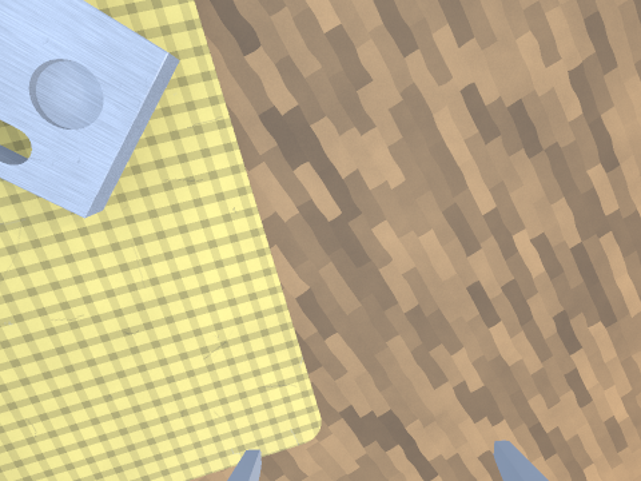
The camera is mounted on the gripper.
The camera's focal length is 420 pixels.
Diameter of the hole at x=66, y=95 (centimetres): 3
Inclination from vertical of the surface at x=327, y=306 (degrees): 90
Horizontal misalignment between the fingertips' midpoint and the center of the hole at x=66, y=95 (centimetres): 15
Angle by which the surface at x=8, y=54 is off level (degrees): 0
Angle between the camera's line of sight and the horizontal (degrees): 75
